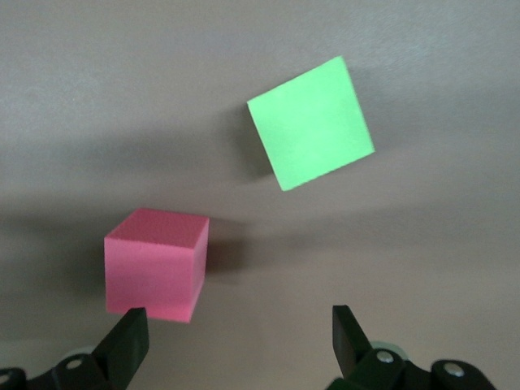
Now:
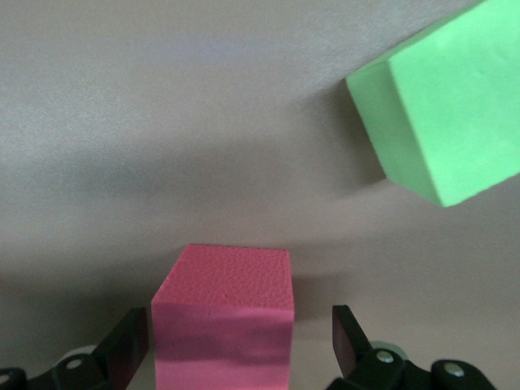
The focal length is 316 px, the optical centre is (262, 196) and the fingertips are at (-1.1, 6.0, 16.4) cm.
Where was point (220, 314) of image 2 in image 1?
[147, 249]
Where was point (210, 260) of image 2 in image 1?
[150, 218]
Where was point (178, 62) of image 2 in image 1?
[136, 80]
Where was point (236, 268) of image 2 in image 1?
[166, 224]
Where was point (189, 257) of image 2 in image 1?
[137, 215]
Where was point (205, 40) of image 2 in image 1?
[156, 67]
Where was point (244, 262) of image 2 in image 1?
[173, 221]
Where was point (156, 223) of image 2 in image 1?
[117, 191]
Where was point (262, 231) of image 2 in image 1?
[190, 203]
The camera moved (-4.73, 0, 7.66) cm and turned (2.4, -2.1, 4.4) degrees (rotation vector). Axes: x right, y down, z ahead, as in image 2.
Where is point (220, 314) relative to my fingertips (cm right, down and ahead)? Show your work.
In image 1: (147, 249)
Lens distortion: small
Without the rotation = (147, 249) rotated by (-2.4, 2.1, -4.4) degrees = (164, 270)
Shift in x = 164 - 220 = -56 px
Pixels from centre = 164 - 262 = -98 px
Depth = (focal length × move right - pixels from centre × move ahead) / shift = (316 × (-4.73) - (-98) × 7.66) / (-56) = (-1494.68 - (-750.68)) / (-56) = -744 / (-56) = 13.3 cm
Right of the camera = (x - centre x) × depth / focal length = (220 - 262) × 13.3 / 316 = -1.8 cm
Down from the camera = (y - centre y) × depth / focal length = (314 - 196) × 13.3 / 316 = 5.0 cm
Offset = (right, down, depth) - fingertips = (-1.8, 5.0, 13.3) - (-1.1, 6.0, 16.4) = (-0.7, -1.0, -3.1) cm
Between the fingers? maybe
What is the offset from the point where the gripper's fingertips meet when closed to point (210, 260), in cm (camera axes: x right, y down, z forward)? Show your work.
In image 1: (150, 218)
Lens distortion: small
Without the rotation = (150, 218) rotated by (-2.4, 2.1, -4.4) degrees = (165, 239)
Shift in x = 165 - 210 = -45 px
Pixels from centre = 165 - 262 = -97 px
Depth = (focal length × move right - pixels from centre × move ahead) / shift = (316 × (-4.73) - (-97) × 7.66) / (-45) = (-1494.68 - (-743.02)) / (-45) = -751.66 / (-45) = 16.7 cm
Right of the camera = (x - centre x) × depth / focal length = (210 - 262) × 16.7 / 316 = -2.7 cm
Down from the camera = (y - centre y) × depth / focal length = (260 - 196) × 16.7 / 316 = 3.4 cm
Offset = (right, down, depth) - fingertips = (-2.7, 3.4, 16.7) - (-1.1, 6.0, 16.4) = (-1.6, -2.6, 0.3) cm
Between the fingers? no
